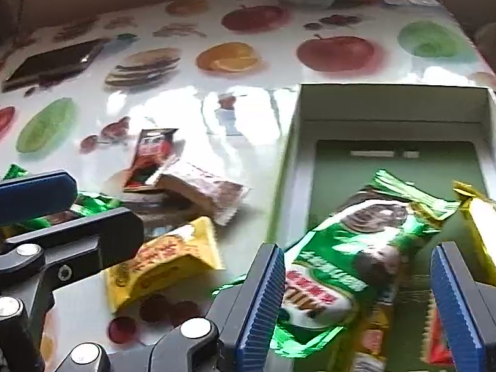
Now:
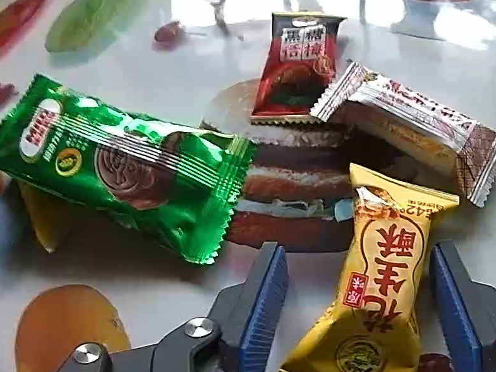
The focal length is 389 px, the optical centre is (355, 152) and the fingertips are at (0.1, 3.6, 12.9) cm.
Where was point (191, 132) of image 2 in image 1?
[90, 195]
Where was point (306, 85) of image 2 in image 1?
[149, 169]
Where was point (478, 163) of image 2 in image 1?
[224, 202]
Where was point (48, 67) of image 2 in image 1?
[18, 160]
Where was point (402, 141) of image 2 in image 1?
[189, 195]
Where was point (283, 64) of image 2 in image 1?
[139, 158]
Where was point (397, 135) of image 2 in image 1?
[186, 192]
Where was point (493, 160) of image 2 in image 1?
[237, 200]
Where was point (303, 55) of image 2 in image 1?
[149, 152]
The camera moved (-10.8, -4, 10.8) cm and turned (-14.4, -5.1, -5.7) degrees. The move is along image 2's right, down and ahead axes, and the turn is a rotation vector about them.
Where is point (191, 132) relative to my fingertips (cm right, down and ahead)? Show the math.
Match in image 1: (90, 195)
Lens distortion: too large to triangulate
Depth ≈ 14.3 cm
Right of the camera ≈ -6.4 cm
Down from the camera ≈ -0.8 cm
From the fingertips = (right, down, depth) - fingertips = (-6.4, -0.8, 14.3) - (0.1, 3.6, 12.9) = (-6.5, -4.4, 1.4) cm
Between the fingers? no
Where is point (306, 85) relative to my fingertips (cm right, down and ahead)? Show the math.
Match in image 1: (149, 169)
Lens distortion: too large to triangulate
Depth ≈ 16.2 cm
Right of the camera = (x - centre x) × depth / focal length = (306 - 355) × 16.2 / 389 = -2.0 cm
Down from the camera = (y - centre y) × depth / focal length = (85 - 152) × 16.2 / 389 = -2.8 cm
From the fingertips = (right, down, depth) - fingertips = (-2.0, -2.8, 16.2) - (0.1, 3.6, 12.9) = (-2.1, -6.4, 3.3) cm
Between the fingers? no
